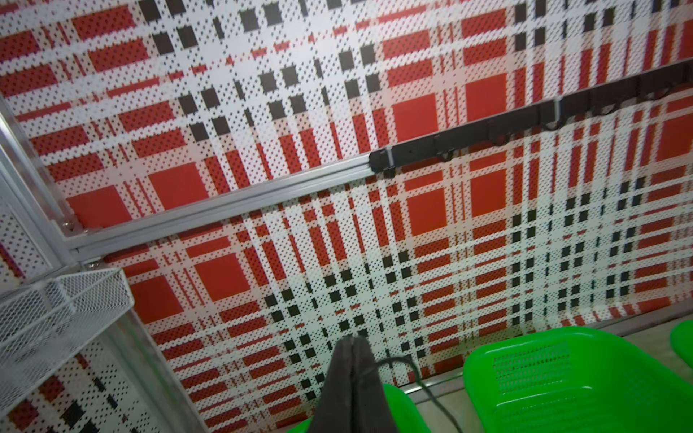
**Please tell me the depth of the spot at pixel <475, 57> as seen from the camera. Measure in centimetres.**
Roughly 35.7 centimeters.

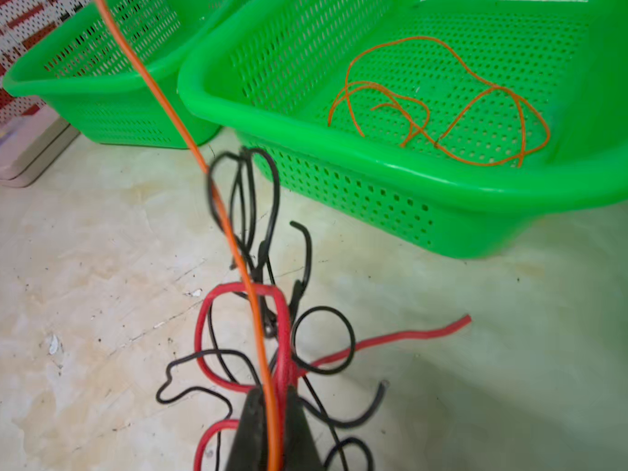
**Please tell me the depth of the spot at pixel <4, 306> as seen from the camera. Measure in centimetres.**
Roughly 23.7 centimeters.

